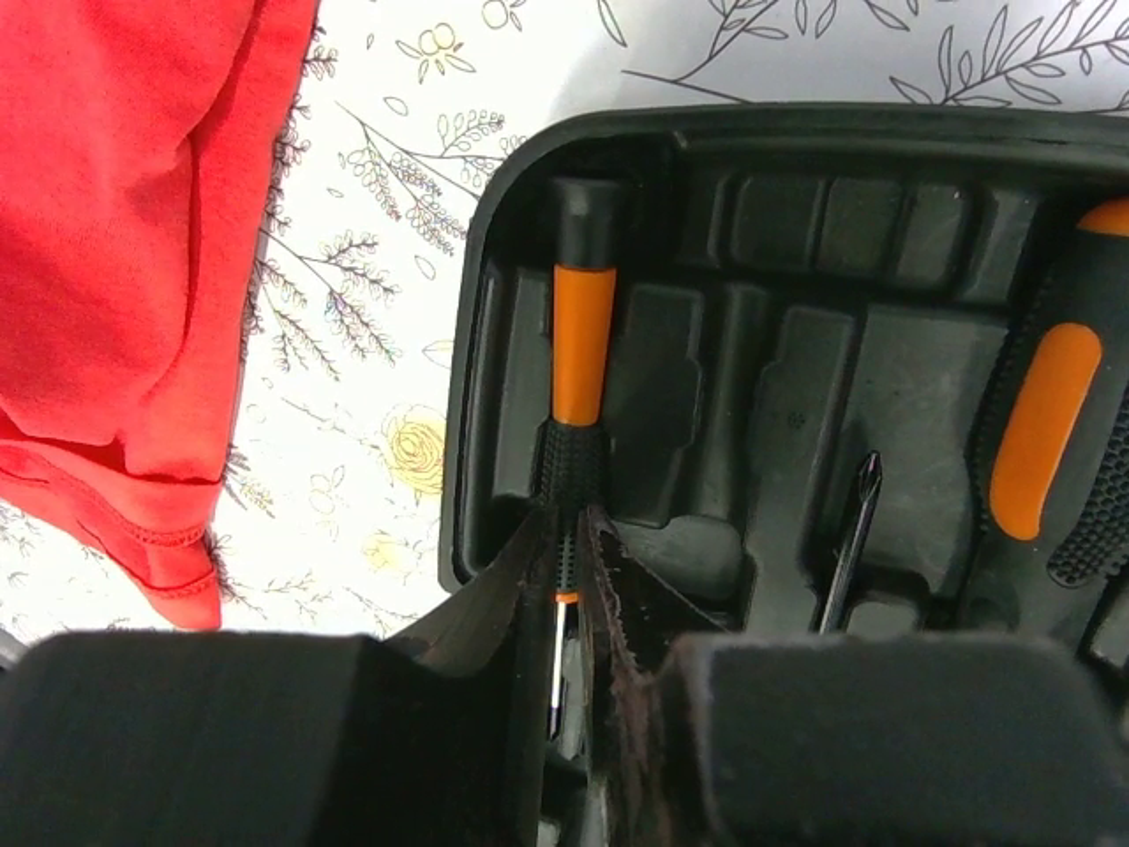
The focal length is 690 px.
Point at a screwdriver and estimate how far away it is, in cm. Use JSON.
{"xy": [586, 242], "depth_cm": 12.2}
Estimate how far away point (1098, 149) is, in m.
0.100
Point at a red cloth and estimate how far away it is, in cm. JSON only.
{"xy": [143, 119], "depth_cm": 13.9}
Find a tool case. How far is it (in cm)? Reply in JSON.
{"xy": [833, 263], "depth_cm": 13.0}
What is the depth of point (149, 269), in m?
0.158
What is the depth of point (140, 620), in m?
0.255
